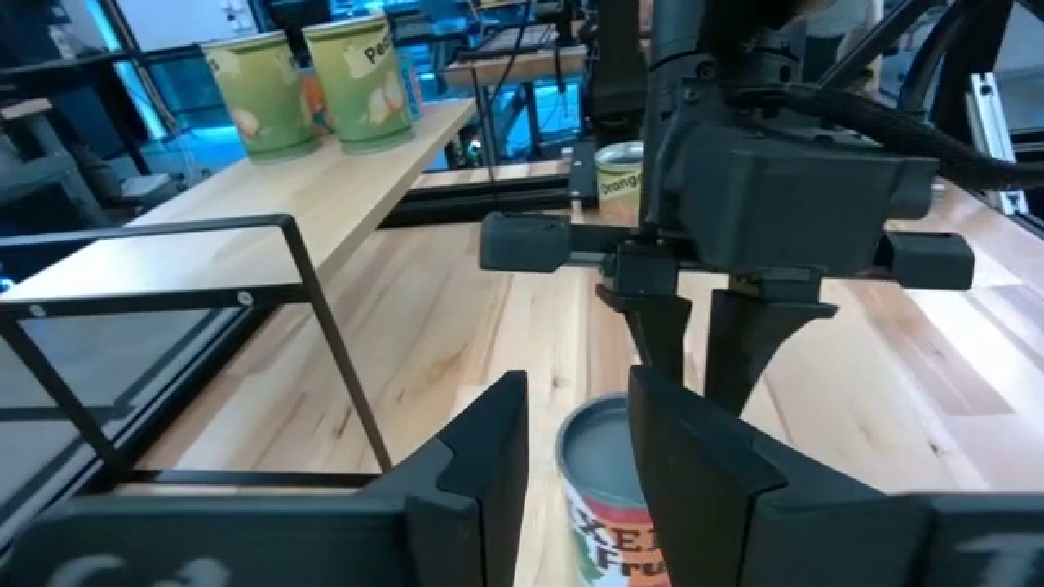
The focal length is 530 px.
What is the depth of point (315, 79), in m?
0.483
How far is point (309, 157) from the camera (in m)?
0.456
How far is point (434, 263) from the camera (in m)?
0.579
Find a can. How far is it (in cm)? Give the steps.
Pixel: (252, 62)
Endpoints: (229, 108), (300, 84)
Apparent size = sqrt((300 - 229)^2 + (108 - 84)^2) = 75 px
Real size: about 6.2 cm
Distance from the camera = focal length * real size / apparent size = 530 * 6.2 / 75 = 43.8 cm
